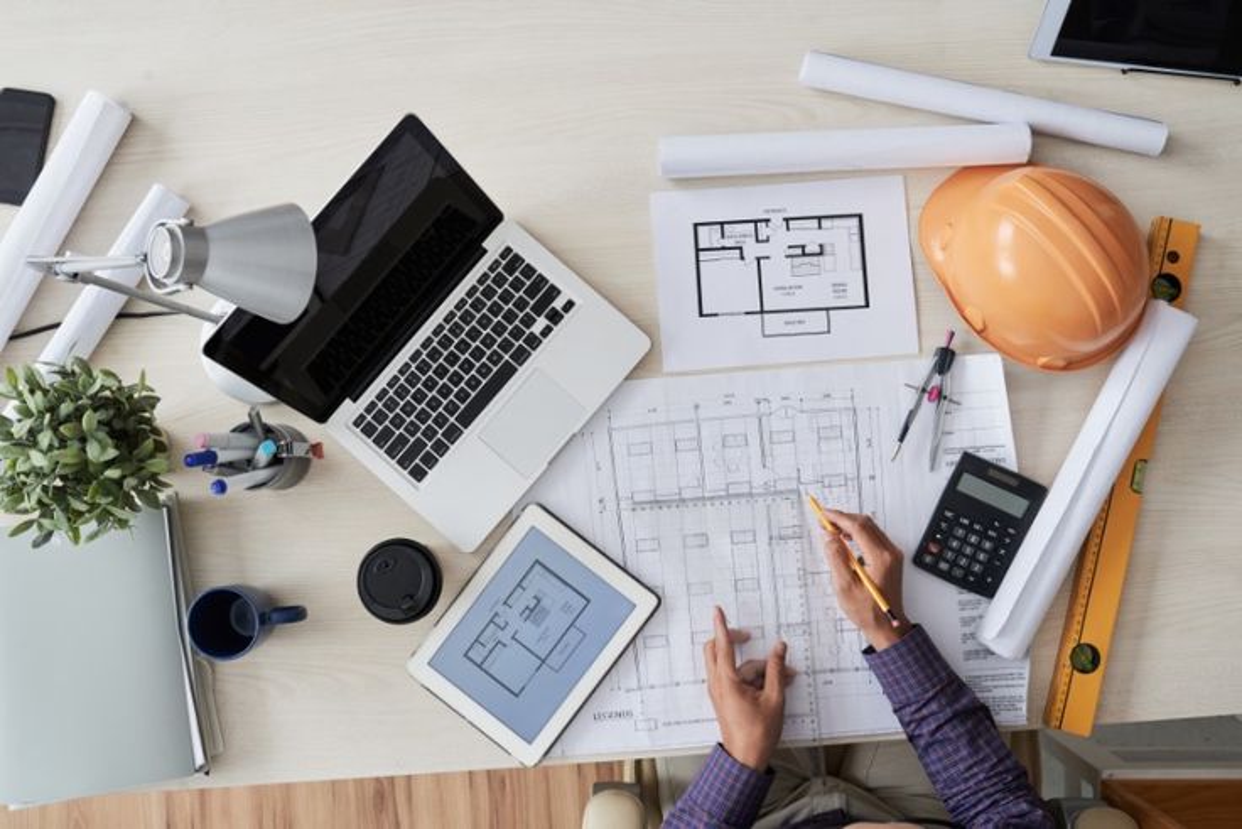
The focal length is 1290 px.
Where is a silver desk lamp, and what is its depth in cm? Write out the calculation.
Position in the image: (216, 265)
Opposite edges: (27, 262), (318, 259)
Span in pixels = sqrt((318 - 27)**2 + (262 - 259)**2) = 291 px
True span ~ 27.9 cm
Depth = focal length * true span / span in pixels = 1290 * 27.9 / 291 = 123.7 cm
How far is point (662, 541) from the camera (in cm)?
148.8
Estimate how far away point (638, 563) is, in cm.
148.6
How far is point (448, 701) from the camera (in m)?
1.46
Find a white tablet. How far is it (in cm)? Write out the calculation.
Position in the image: (532, 633)
Opposite edges: (468, 718), (596, 552)
Span in pixels = sqrt((596 - 468)**2 + (718 - 552)**2) = 210 px
True span ~ 23.8 cm
Depth = focal length * true span / span in pixels = 1290 * 23.8 / 210 = 146.2 cm
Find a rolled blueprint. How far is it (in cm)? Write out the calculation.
Position in the image: (981, 103)
Opposite edges: (802, 66), (1166, 137)
Span in pixels = sqrt((1166 - 802)**2 + (137 - 66)**2) = 371 px
True span ~ 42.9 cm
Depth = focal length * true span / span in pixels = 1290 * 42.9 / 371 = 149.2 cm
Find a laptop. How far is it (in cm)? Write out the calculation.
Position in the image: (436, 338)
Opposite edges: (321, 213), (547, 463)
Span in pixels = sqrt((547 - 321)**2 + (463 - 213)**2) = 337 px
True span ~ 38.6 cm
Depth = focal length * true span / span in pixels = 1290 * 38.6 / 337 = 147.8 cm
